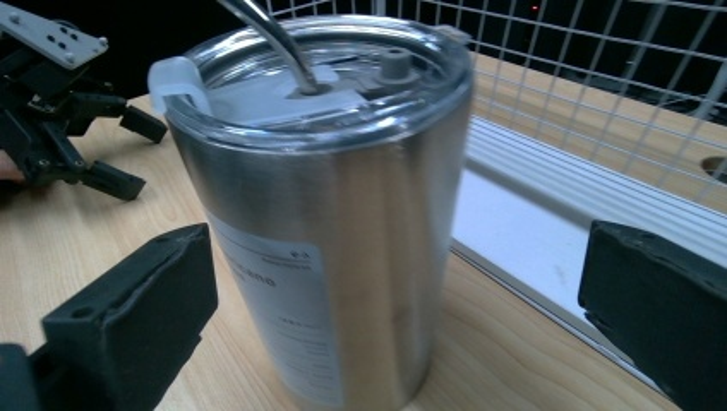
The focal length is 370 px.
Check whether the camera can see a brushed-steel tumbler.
yes
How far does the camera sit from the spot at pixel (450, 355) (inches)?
8.2in
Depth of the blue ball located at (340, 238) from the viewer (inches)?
No blue ball in view, so I can't say.
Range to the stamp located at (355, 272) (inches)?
No stamp in view, so I can't say.
